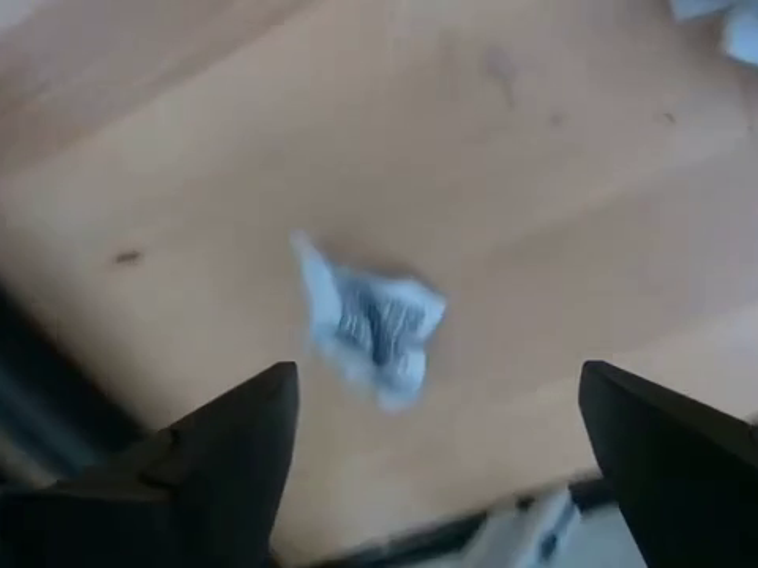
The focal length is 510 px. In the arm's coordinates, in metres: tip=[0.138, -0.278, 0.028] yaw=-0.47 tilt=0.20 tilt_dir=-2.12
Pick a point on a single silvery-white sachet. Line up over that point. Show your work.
Single silvery-white sachet: pixel (371, 322)
Where the gripper would land: (431, 319)
Gap right in the picture ≈ -0.015 m
Gap up in the picture ≈ 0.000 m
Picture right, in the arm's axes = (cos(yaw), sin(yaw)) = (cos(-0.47), sin(-0.47)) = (0.892, -0.453)
Picture up, in the arm's axes = (-sin(yaw), cos(yaw)) = (0.453, 0.892)
Move = gap right × picture right + gap up × picture up = -0.015 × (0.892, -0.453) + 0.000 × (0.453, 0.892) = (-0.013, 0.007) m
New position = tip + move = (0.138, -0.278) + (-0.013, 0.007) = (0.125, -0.271) m
Length of the move = √((-0.013)² + 0.007²) = 0.015 m
Lined up to begin with (within 0.02 m)? 0.015 < 0.02, so yes
